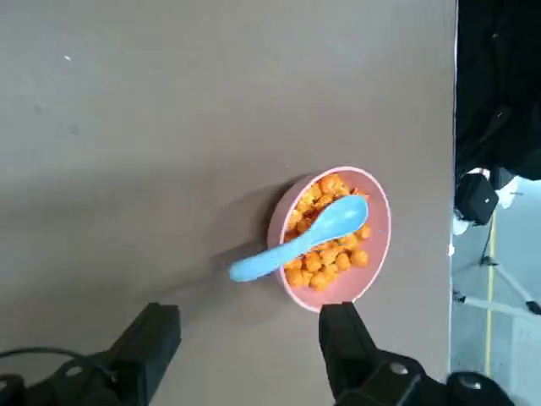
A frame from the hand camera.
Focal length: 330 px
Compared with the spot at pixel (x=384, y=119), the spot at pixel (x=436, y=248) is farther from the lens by 118 mm.
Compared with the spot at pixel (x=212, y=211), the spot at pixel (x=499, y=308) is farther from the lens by 1750 mm.
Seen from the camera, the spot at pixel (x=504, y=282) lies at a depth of 2480 mm.
